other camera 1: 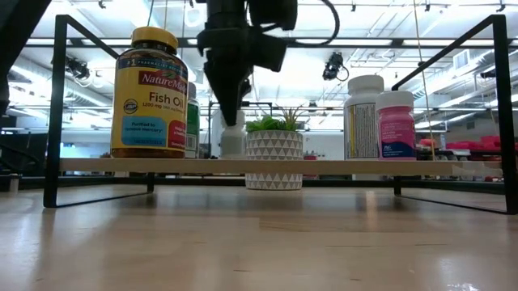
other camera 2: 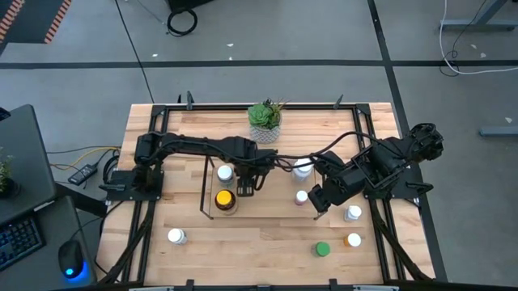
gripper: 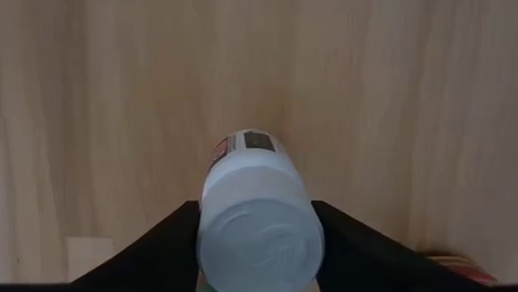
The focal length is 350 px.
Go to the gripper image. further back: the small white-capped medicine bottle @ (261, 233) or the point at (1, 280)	The point at (1, 280)
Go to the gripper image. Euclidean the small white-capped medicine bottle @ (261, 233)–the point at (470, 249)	145 millimeters
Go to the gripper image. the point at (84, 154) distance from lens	196 millimeters
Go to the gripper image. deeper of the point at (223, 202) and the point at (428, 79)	The point at (428, 79)
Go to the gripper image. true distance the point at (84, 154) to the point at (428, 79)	182 millimeters
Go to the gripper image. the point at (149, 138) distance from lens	154 millimeters
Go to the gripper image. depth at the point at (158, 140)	155 millimeters
